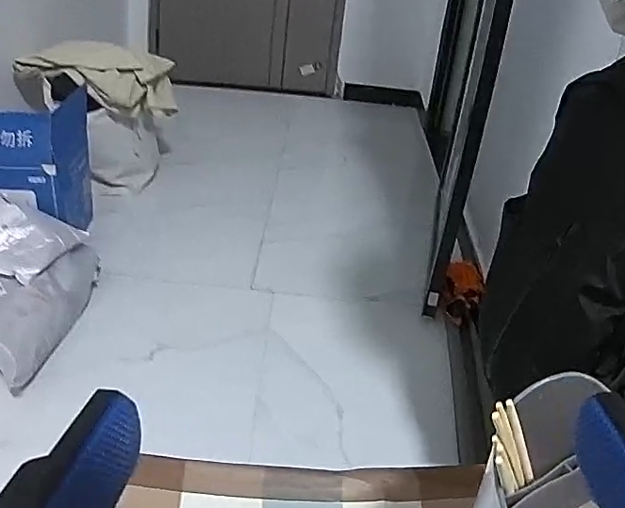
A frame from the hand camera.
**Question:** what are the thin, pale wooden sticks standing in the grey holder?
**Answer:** chopsticks

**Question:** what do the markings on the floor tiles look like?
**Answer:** the white tiles have faint grey veins like marble.

**Question:** camera to the blue box at (x=22, y=160) distance pls
No need to be exact.
**Answer:** 111 centimetres

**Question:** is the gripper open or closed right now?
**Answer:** it's wide open

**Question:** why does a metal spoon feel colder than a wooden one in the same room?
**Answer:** metal conducts heat away from your hand faster than wood does.

**Question:** Determine the additional camera distance of the spot at (x=495, y=227) over the spot at (x=621, y=217). No need to be exact.
**Answer:** 75 centimetres

